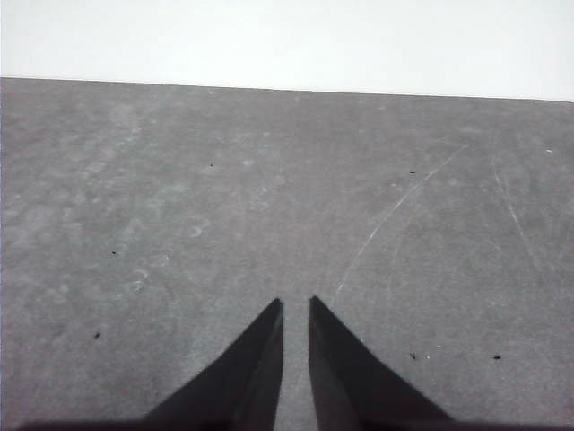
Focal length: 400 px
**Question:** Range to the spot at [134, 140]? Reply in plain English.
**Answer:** I'd estimate 19.6 inches.

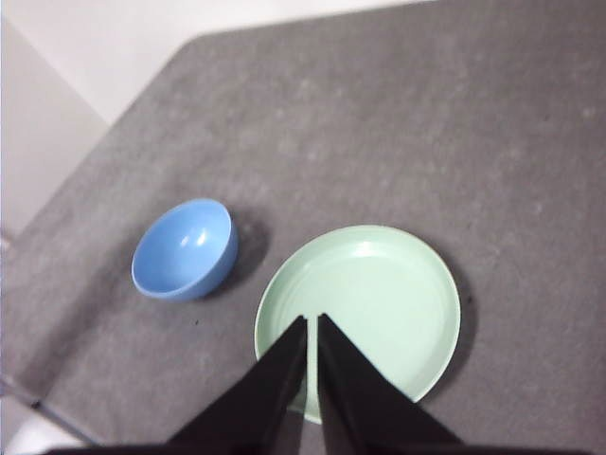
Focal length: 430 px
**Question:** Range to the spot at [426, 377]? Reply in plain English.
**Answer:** I'd estimate 13.9 inches.

